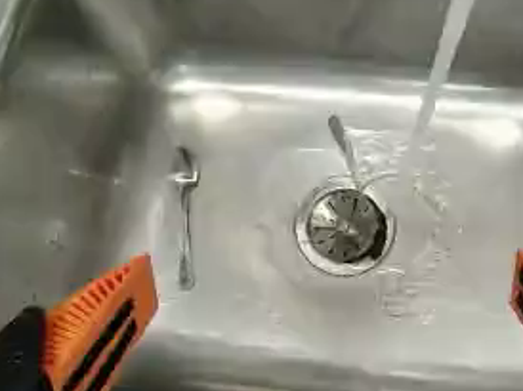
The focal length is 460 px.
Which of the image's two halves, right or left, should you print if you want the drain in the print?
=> right
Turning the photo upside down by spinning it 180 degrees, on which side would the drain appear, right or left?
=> left
